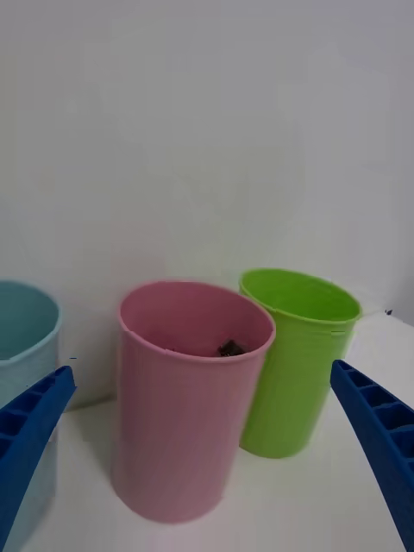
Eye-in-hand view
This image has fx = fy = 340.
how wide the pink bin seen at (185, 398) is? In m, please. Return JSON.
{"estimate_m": 0.135}
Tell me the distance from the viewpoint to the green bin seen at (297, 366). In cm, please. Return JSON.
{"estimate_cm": 40.7}
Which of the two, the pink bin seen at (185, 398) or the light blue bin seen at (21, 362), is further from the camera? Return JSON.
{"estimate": "pink bin"}
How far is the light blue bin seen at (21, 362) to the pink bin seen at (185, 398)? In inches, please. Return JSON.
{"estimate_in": 5.3}
